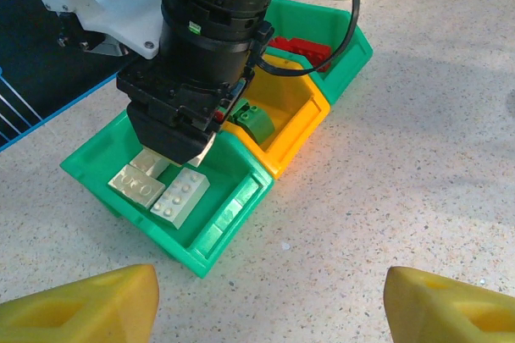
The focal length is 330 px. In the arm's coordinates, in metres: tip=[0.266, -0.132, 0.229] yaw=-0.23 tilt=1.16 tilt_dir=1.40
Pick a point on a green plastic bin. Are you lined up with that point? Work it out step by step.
Green plastic bin: pixel (218, 226)
Going straight down, the gripper lands: below the image
Gap right in the image ≈ -0.072 m
Gap up in the image ≈ 0.116 m
Image right, in the arm's axes = (cos(yaw), sin(yaw)) = (cos(-0.23), sin(-0.23)) = (0.974, -0.228)
Image up, in the arm's axes = (-sin(yaw), cos(yaw)) = (0.228, 0.974)
Move = gap right × image right + gap up × image up = -0.072 × (0.974, -0.228) + 0.116 × (0.228, 0.974) = (-0.044, 0.129) m
Target = tip + move = (0.266, -0.132) + (-0.044, 0.129) = (0.222, -0.003) m
Length of the move = √((-0.044)² + 0.129²) = 0.136 m
Lined up (within 0.02 m)? 0.136 ≥ 0.02, so no
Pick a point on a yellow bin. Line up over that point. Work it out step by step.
Yellow bin: pixel (296, 106)
Going straight down, the gripper lands: below the image
Gap right in the image ≈ 0.007 m
Gap up in the image ≈ 0.284 m
Image right, in the arm's axes = (cos(yaw), sin(yaw)) = (cos(-0.23), sin(-0.23)) = (0.974, -0.228)
Image up, in the arm's axes = (-sin(yaw), cos(yaw)) = (0.228, 0.974)
Move = gap right × image right + gap up × image up = 0.007 × (0.974, -0.228) + 0.284 × (0.228, 0.974) = (0.072, 0.275) m
Target = tip + move = (0.266, -0.132) + (0.072, 0.275) = (0.338, 0.143) m
Length of the move = √(0.072² + 0.275²) = 0.284 m
Lined up before the move (within 0.02 m)? 0.284 ≥ 0.02, so no
